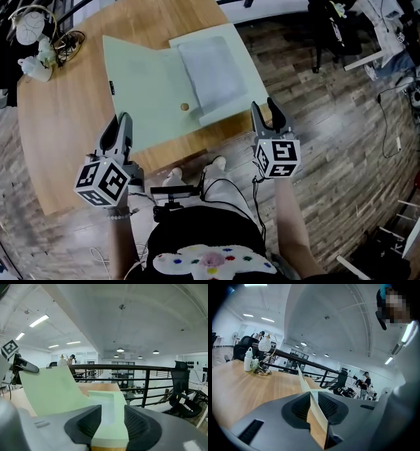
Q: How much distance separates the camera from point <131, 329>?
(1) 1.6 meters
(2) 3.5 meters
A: (2)
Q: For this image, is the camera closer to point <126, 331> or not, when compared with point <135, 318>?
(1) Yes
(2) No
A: (2)
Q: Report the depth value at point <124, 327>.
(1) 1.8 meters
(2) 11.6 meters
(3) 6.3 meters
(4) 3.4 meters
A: (4)
